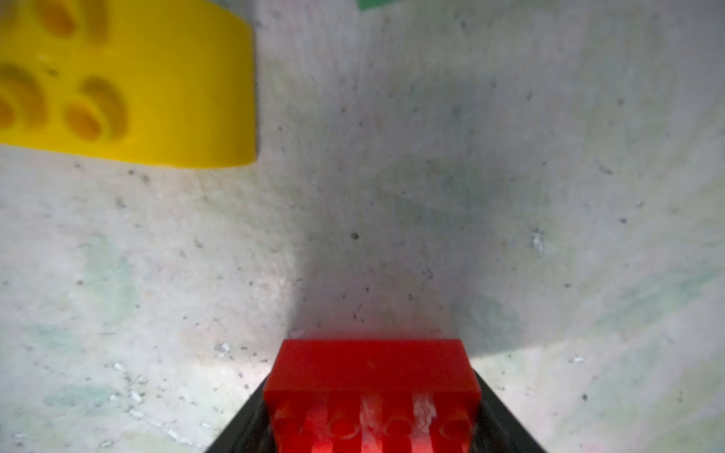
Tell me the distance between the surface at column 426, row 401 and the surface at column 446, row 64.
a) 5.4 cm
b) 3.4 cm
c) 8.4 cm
c
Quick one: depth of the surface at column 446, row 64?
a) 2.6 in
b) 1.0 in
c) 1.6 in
a
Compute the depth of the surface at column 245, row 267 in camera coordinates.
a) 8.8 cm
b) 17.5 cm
a
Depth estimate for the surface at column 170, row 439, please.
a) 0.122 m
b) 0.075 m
a
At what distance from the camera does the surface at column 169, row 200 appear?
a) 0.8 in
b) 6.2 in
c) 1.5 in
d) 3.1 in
d
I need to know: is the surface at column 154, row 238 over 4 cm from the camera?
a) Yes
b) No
a
